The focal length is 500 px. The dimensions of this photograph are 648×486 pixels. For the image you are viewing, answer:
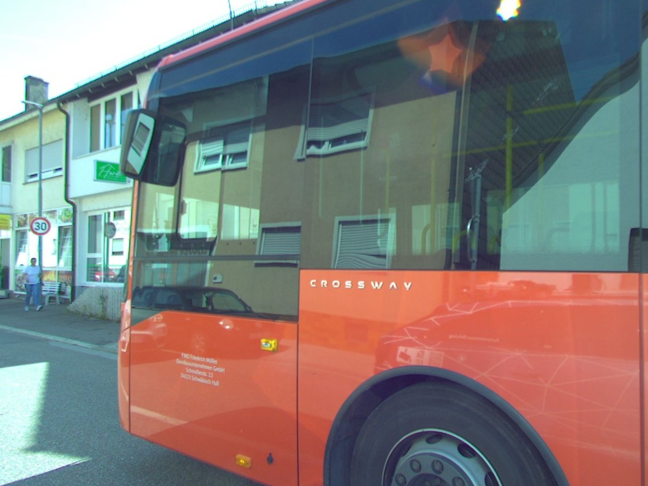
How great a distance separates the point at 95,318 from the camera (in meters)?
13.4

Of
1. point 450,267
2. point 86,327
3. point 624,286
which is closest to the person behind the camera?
point 624,286

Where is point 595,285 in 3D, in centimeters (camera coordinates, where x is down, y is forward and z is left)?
(14, 165, -91)

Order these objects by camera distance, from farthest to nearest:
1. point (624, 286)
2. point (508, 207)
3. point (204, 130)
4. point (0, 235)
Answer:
1. point (0, 235)
2. point (204, 130)
3. point (508, 207)
4. point (624, 286)

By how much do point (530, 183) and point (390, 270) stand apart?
0.68 m

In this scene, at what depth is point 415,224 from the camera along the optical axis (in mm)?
2208

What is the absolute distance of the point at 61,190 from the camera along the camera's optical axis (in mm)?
17519

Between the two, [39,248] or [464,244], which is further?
[39,248]

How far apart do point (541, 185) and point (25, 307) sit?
1718 centimetres

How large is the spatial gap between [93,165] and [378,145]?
39.7 ft

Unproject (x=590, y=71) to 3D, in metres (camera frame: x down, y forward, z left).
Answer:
(-0.58, 1.72, -0.93)

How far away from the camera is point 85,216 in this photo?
16678 mm

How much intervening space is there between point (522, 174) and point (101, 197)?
15.7m

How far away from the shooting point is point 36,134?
1900cm

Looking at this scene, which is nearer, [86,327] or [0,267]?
[86,327]

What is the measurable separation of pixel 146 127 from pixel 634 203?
2828 mm

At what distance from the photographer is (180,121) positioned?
360cm

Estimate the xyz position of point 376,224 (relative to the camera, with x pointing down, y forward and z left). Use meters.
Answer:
(-0.08, 2.20, -0.23)

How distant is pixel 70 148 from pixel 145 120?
1499 cm

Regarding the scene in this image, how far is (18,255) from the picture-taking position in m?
20.1

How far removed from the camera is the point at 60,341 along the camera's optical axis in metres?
10.4

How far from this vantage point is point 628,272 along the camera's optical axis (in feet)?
5.36

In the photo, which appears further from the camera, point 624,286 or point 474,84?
point 474,84
